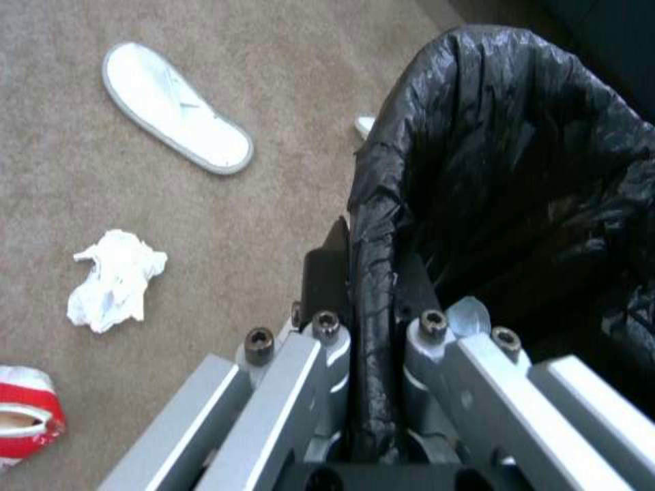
<question>Work out how far the spot at x=41, y=404 is from the camera's viewpoint. [cm] Format: JSON</question>
<answer>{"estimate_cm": 32.0}</answer>
<question>Depth to the spot at x=604, y=185, please. [cm] Format: JSON</question>
<answer>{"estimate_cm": 17.0}</answer>
<question>Camera distance of the spot at x=102, y=74? [cm] Format: JSON</question>
<answer>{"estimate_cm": 52.5}</answer>
<question>In terms of distance to the camera, which is greater: the spot at x=507, y=88 or the spot at x=634, y=46? Format: JSON</question>
<answer>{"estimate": "spot at x=634, y=46"}</answer>
<question>So is the spot at x=265, y=87 further from the camera than 30 centimeters, would you say? Format: JSON</question>
<answer>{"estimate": true}</answer>
<question>So how far away from us is the spot at x=233, y=254 in this picture? [cm] Format: JSON</question>
<answer>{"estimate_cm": 47.8}</answer>
<question>Report the point-to-point distance between the spot at x=604, y=185 and the spot at x=507, y=88. [cm] Format: JSON</question>
<answer>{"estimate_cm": 7.0}</answer>
